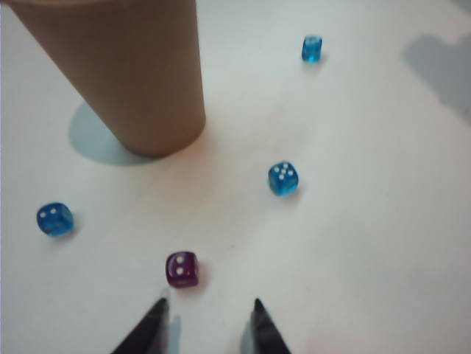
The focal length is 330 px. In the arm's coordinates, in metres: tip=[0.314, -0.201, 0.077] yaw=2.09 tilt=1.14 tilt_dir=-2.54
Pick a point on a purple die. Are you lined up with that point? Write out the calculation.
Purple die: at (182, 263)
Going straight down, the gripper lands at: (237, 342)
Gap right in the picture ~ -0.021 m
Gap up in the picture ~ 0.027 m
Picture right, in the arm's axes = (cos(yaw), sin(yaw)) = (cos(2.09), sin(2.09)) = (-0.496, 0.868)
Picture up, in the arm's axes = (-sin(yaw), cos(yaw)) = (-0.868, -0.496)
Move = gap right * picture right + gap up * picture up = -0.021 * (-0.496, 0.868) + 0.027 * (-0.868, -0.496) = (-0.013, -0.032) m
Goal = tip + move = (0.314, -0.201) + (-0.013, -0.032) = (0.301, -0.233) m
Length of the move = sqrt((-0.013)**2 + (-0.032)**2) = 0.035 m
Lined up (within 0.02 m)? 0.035 >= 0.02, so no
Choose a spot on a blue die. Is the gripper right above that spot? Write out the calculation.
Blue die: at (54, 217)
Going straight down, the gripper lands at: (237, 342)
Gap right in the picture ~ -0.084 m
Gap up in the picture ~ 0.050 m
Picture right, in the arm's axes = (cos(yaw), sin(yaw)) = (cos(2.09), sin(2.09)) = (-0.496, 0.868)
Picture up, in the arm's axes = (-sin(yaw), cos(yaw)) = (-0.868, -0.496)
Move = gap right * picture right + gap up * picture up = -0.084 * (-0.496, 0.868) + 0.050 * (-0.868, -0.496) = (-0.002, -0.098) m
Goal = tip + move = (0.314, -0.201) + (-0.002, -0.098) = (0.312, -0.299) m
Length of the move = sqrt((-0.002)**2 + (-0.098)**2) = 0.098 m
Lined up (within 0.02 m)? 0.098 >= 0.02, so no
